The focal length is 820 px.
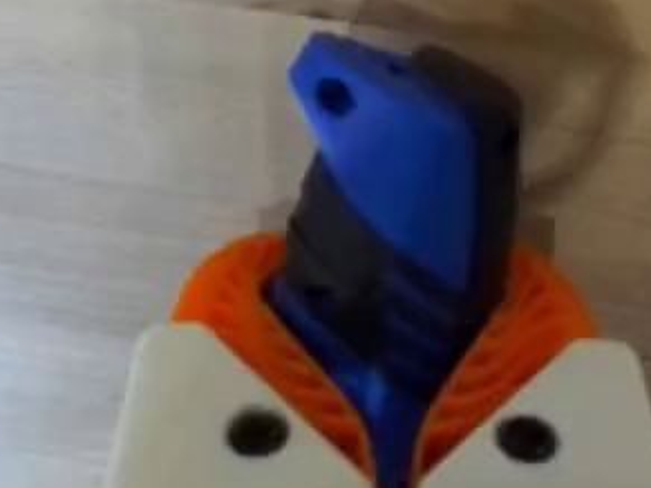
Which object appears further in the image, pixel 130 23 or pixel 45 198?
pixel 45 198

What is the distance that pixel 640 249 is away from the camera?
0.610 feet

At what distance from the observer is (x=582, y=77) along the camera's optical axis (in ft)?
0.560

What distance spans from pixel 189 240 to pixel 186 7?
0.057 metres

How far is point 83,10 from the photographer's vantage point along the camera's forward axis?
18.3cm

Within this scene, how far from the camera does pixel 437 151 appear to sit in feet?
0.535

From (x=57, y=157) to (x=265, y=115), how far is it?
53 mm

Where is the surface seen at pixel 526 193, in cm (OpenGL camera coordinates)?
(4.6, 1.2, -18.4)

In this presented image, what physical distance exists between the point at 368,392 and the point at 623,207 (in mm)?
71

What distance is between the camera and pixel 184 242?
0.672 feet

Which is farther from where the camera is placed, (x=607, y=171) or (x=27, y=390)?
(x=27, y=390)

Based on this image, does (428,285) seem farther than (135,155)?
No

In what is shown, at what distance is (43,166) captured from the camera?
0.202m

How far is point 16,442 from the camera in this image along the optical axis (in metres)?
0.245

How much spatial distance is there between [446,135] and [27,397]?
0.146 meters

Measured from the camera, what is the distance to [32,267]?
216mm

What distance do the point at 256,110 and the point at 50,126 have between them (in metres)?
0.051

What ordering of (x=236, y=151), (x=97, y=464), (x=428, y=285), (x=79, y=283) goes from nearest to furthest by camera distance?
(x=428, y=285) → (x=236, y=151) → (x=79, y=283) → (x=97, y=464)

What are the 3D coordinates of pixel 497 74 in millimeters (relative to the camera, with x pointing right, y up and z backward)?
(37, 36, -173)

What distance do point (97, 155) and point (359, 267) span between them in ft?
0.237

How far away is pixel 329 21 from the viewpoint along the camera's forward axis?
17.5 centimetres

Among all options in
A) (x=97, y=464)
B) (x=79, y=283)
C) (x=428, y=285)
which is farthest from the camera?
(x=97, y=464)

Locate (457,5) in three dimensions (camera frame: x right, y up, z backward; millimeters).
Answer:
(28, 50, -169)
